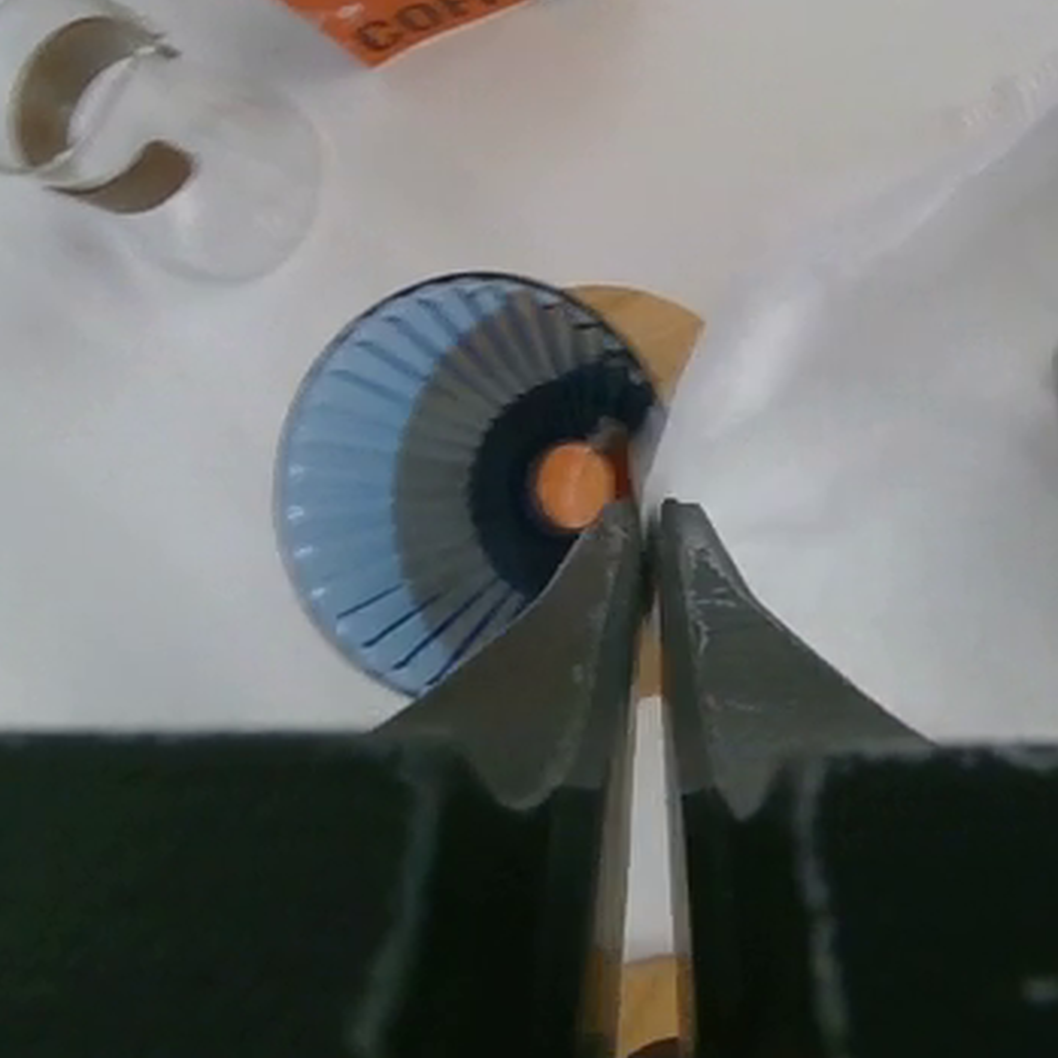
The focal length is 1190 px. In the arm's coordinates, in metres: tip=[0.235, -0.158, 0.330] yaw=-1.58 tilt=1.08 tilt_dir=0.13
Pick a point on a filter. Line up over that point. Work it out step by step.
Filter: pixel (413, 498)
Where the gripper would land: (868, 566)
Gap right in the picture ≈ -0.095 m
Gap up in the picture ≈ 0.014 m
Picture right, in the arm's axes = (cos(yaw), sin(yaw)) = (cos(-1.58), sin(-1.58)) = (-0.009, -1.000)
Picture up, in the arm's axes = (-sin(yaw), cos(yaw)) = (1.000, -0.009)
Move = gap right × picture right + gap up × picture up = -0.095 × (-0.009, -1.000) + 0.014 × (1.000, -0.009) = (0.015, 0.095) m
New position = tip + move = (0.235, -0.158) + (0.015, 0.095) = (0.250, -0.063) m
Length of the move = √(0.015² + 0.095²) = 0.096 m
Lined up before the move (within 0.02 m)? 0.096 ≥ 0.02, so no
